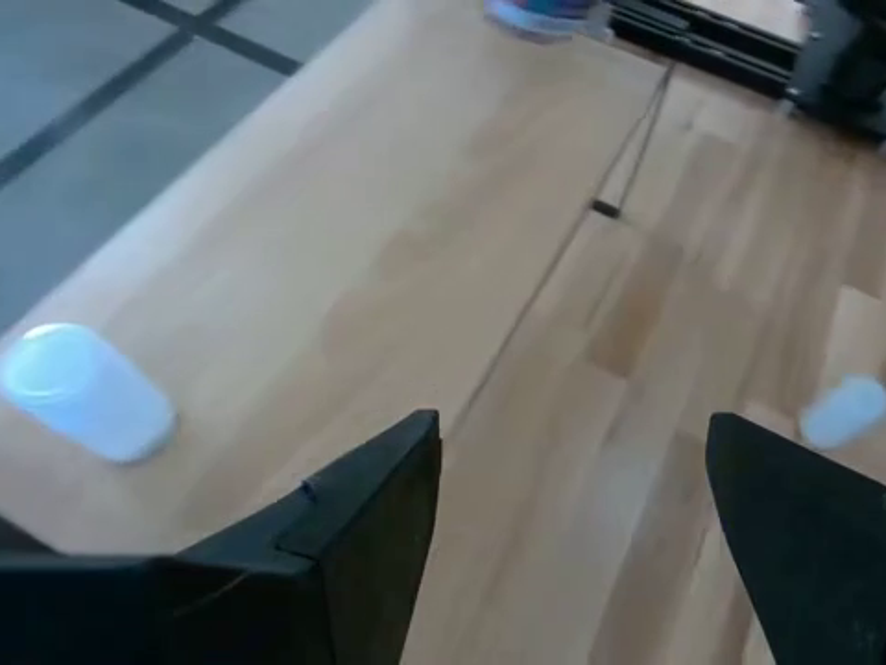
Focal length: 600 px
Question: To slip past the white bottle at (x=71, y=381) without contact, should the gripper travel along the right or left part of the frame?
Answer: right

Question: If the image were rotated by four quarter turns, would the white bottle at (x=71, y=381) sit on the right or left?
Answer: left

